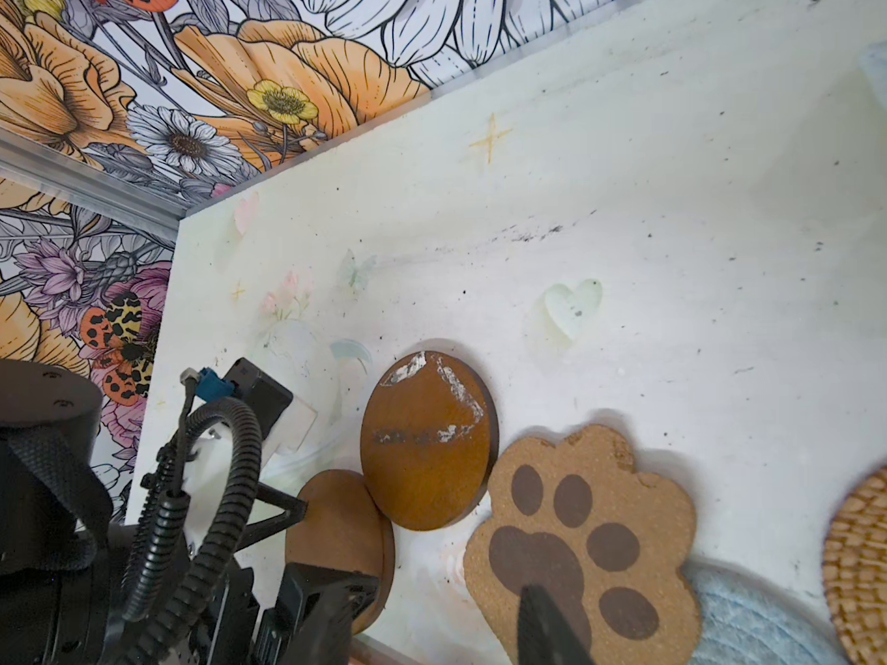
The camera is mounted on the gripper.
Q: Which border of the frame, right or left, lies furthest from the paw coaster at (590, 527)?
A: left
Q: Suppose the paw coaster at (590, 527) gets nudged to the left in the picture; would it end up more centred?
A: yes
